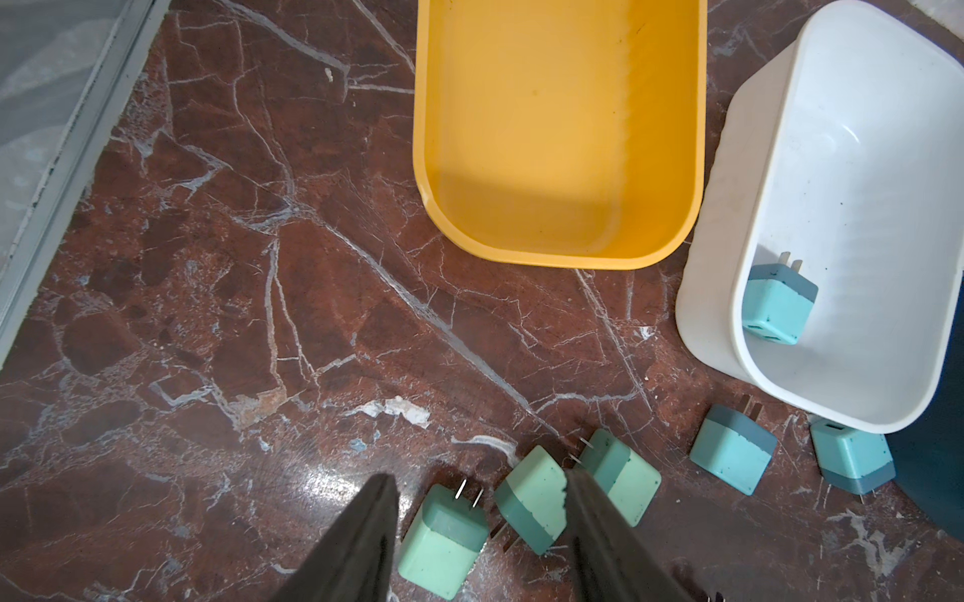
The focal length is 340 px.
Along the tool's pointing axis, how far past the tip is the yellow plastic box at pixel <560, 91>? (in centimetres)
22.0 centimetres
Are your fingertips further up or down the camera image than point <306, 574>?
up
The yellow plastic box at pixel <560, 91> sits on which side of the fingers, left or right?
right
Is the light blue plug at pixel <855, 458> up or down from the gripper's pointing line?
down
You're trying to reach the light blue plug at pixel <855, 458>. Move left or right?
right
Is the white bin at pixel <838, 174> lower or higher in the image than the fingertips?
higher
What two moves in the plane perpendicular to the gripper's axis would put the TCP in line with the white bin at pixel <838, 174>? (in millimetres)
right by 307 millimetres, then up by 47 millimetres
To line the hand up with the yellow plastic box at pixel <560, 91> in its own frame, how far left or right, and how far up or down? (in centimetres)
right by 5.9 centimetres, then up by 10.4 centimetres
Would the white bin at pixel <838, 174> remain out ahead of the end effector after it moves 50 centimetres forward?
no
